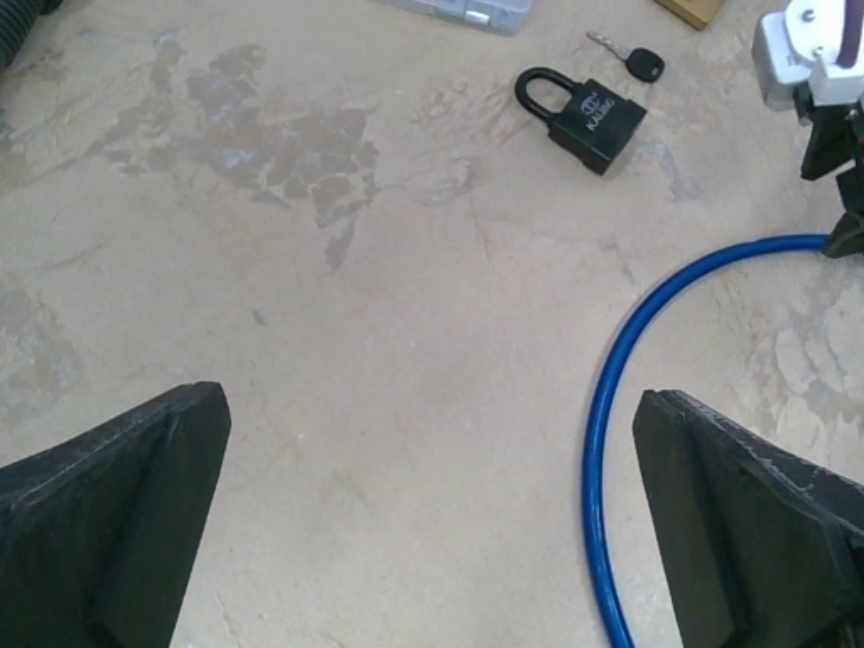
1. How far past the fingertips, in the pointing direction, is the black padlock seen at <591, 118>? [cm]
33.0 centimeters
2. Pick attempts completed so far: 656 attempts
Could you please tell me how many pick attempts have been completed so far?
656 attempts
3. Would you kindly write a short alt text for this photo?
A gripper's view of a padlock, a key and a curving blue hose on a worn, patchy surface.
4. Is the black padlock seen at <591, 118> to your left, gripper-wise? Write 1 for yes and 0 for no.
0
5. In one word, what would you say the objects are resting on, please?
Floor
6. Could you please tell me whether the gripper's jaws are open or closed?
They are open
